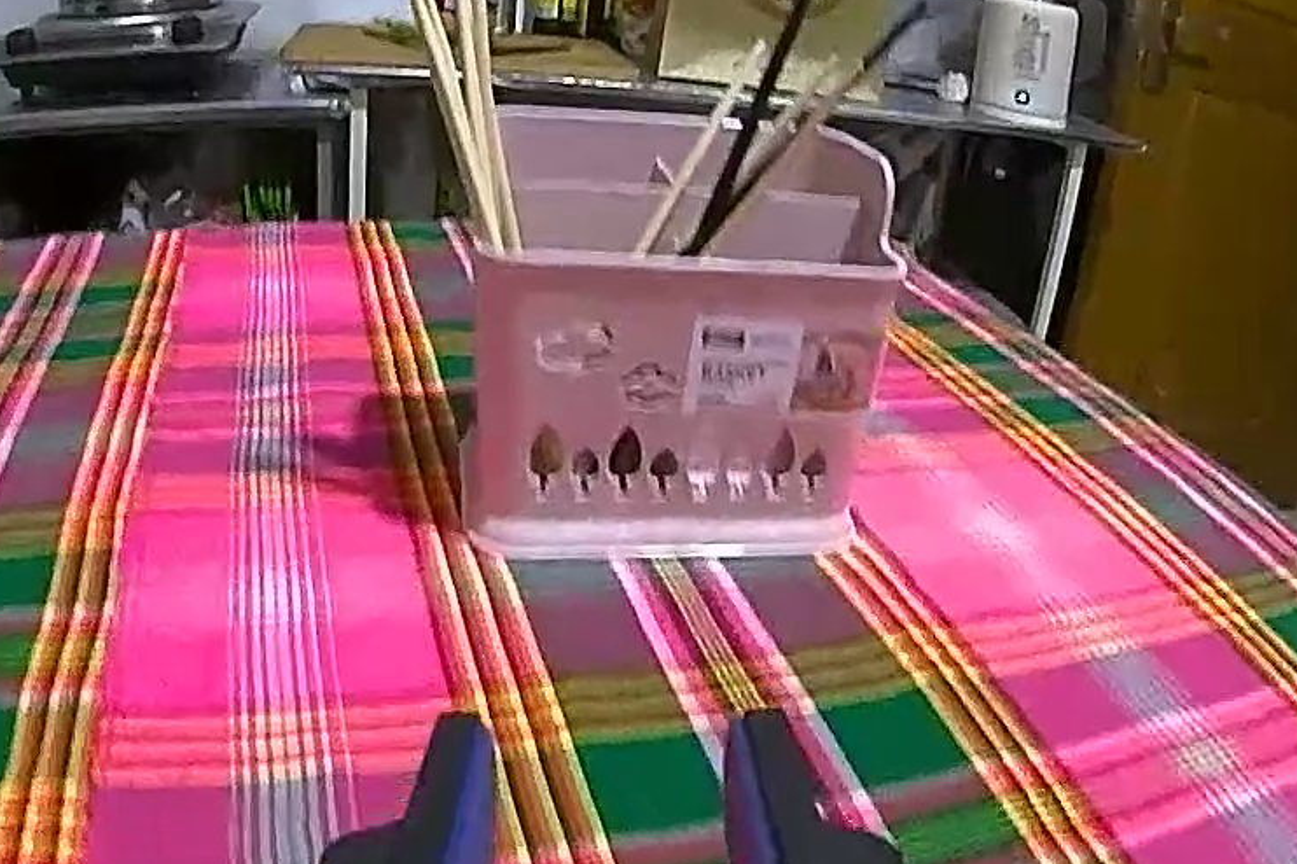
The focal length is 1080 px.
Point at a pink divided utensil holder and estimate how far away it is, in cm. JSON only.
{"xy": [652, 404], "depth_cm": 36.1}
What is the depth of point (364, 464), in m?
0.426
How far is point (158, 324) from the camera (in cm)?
53.1
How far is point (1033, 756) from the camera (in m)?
0.302
